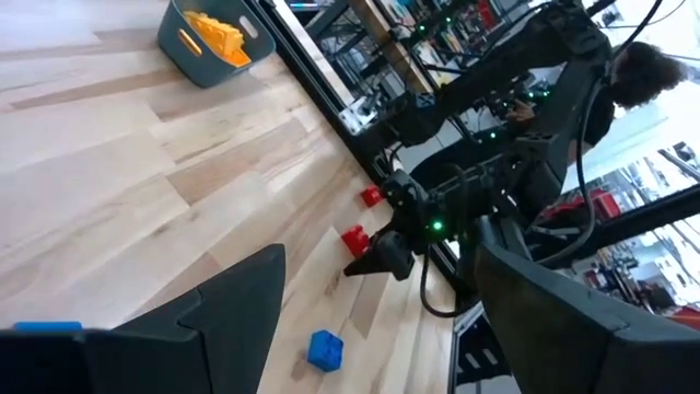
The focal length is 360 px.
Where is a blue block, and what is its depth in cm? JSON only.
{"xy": [324, 356], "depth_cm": 37.2}
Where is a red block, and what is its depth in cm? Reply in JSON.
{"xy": [356, 240], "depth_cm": 53.5}
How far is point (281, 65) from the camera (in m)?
0.648
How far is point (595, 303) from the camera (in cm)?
6.8
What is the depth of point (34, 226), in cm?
25.0
